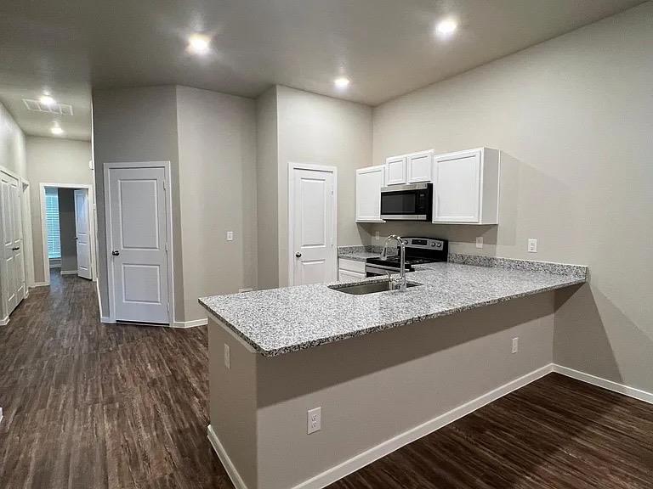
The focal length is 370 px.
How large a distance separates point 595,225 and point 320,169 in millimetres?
2975

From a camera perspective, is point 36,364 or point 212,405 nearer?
point 212,405

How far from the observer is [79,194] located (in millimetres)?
8328

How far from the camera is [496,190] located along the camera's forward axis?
12.0ft

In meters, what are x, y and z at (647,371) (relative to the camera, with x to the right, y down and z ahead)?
(2.46, 0.97, 2.82)

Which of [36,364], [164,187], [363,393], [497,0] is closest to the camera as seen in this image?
[363,393]

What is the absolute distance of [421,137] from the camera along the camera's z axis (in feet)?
14.8

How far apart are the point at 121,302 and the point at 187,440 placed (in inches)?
124

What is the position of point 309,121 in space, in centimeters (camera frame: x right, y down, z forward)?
(-22, -154, 462)

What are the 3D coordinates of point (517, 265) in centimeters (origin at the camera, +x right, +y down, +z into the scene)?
(184, 20, 355)

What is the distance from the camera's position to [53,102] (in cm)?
518

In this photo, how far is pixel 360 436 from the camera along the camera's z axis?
2.05 metres

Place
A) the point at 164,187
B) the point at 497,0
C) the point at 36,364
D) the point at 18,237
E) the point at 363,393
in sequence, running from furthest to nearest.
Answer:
1. the point at 18,237
2. the point at 164,187
3. the point at 36,364
4. the point at 497,0
5. the point at 363,393

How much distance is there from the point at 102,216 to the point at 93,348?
1687 mm

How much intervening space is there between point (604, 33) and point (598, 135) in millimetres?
799

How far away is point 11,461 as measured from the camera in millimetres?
2127

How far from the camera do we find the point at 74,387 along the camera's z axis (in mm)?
3072

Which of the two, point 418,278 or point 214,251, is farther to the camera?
point 214,251

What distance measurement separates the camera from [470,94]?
3.93 m

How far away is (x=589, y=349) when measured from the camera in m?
3.16

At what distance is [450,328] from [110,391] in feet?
8.85

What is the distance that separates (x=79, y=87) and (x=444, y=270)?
4.81m

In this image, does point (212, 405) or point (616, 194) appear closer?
point (212, 405)
